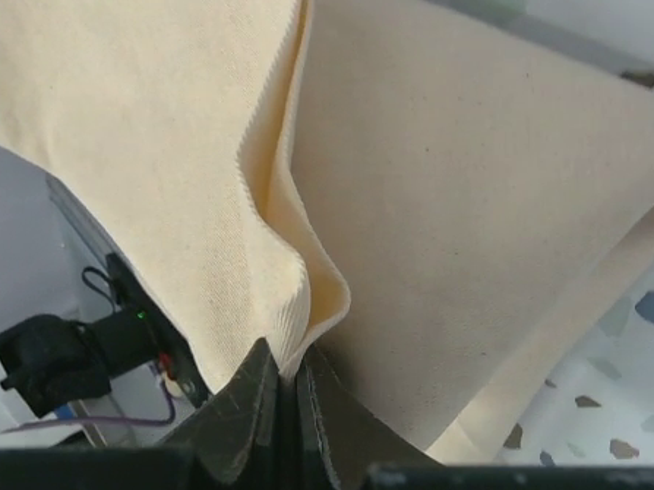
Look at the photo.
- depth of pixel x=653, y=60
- 16.3 cm
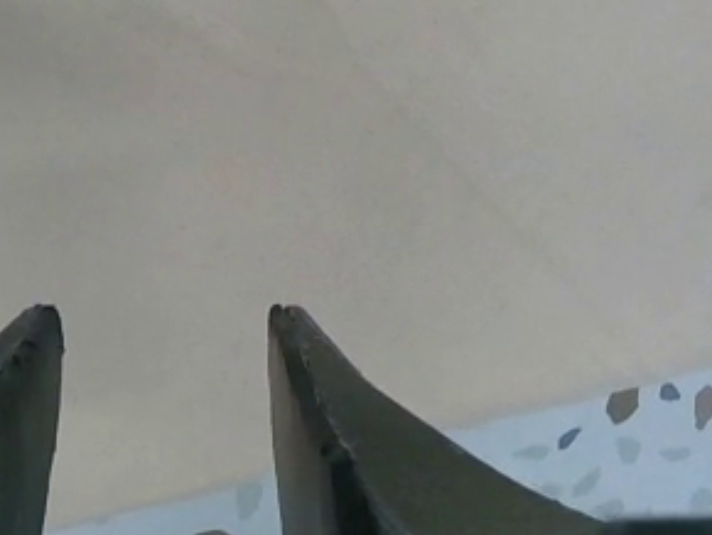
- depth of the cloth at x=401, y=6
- 26.1 cm
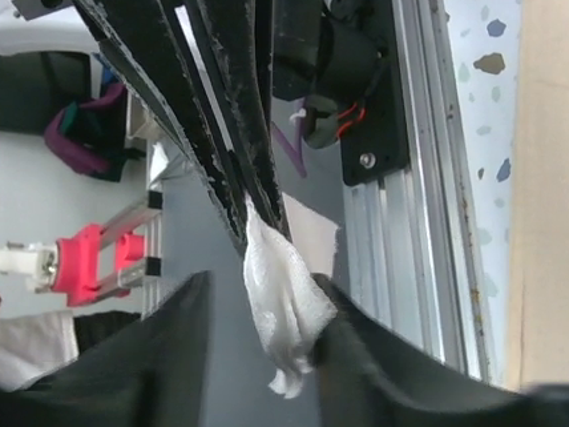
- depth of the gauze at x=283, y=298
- 11.4 cm
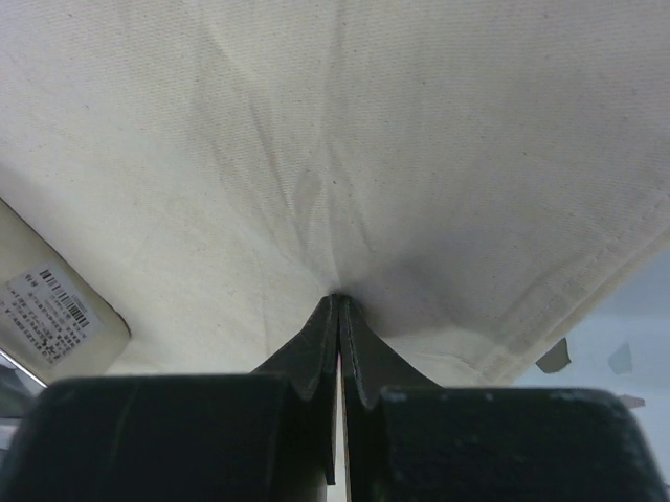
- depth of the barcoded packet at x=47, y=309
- 17.5 cm
